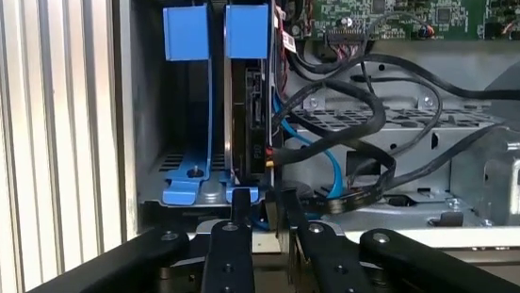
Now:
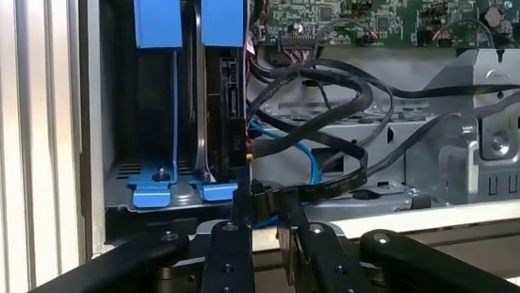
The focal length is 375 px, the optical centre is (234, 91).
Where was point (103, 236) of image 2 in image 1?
[135, 227]
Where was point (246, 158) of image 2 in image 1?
[266, 166]
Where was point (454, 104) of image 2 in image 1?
[518, 108]
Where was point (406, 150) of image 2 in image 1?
[450, 158]
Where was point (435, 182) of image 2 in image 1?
[480, 195]
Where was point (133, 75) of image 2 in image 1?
[183, 69]
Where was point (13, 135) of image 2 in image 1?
[81, 120]
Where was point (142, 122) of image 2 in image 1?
[191, 113]
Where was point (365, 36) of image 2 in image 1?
[422, 30]
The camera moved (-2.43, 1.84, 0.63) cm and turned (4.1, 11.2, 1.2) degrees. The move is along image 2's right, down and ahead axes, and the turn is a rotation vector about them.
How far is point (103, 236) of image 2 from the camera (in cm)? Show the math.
Same point in image 1: (135, 227)
Lens distortion: small
Corrected for the turn = (135, 227) rotated by (-4.1, -11.2, -1.2) degrees = (50, 273)
Disparity in x = 50 - 103 = -53 px
Pixels from centre = 50 - 234 = -184 px
Depth = (focal length * move right - pixels from centre * move ahead) / disparity = (375 * (-2.43) - (-184) * 0.63) / (-53) = (-911.25 - (-115.92)) / (-53) = -795.33 / (-53) = 15.0 cm
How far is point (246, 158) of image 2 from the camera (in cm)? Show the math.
Same point in image 1: (266, 166)
Lens distortion: small
Corrected for the turn = (266, 166) rotated by (-4.1, -11.2, -1.2) degrees = (194, 195)
Disparity in x = 194 - 246 = -52 px
Pixels from centre = 194 - 234 = -40 px
Depth = (focal length * move right - pixels from centre * move ahead) / disparity = (375 * (-2.43) - (-40) * 0.63) / (-52) = (-911.25 - (-25.2)) / (-52) = -886.05 / (-52) = 17.0 cm
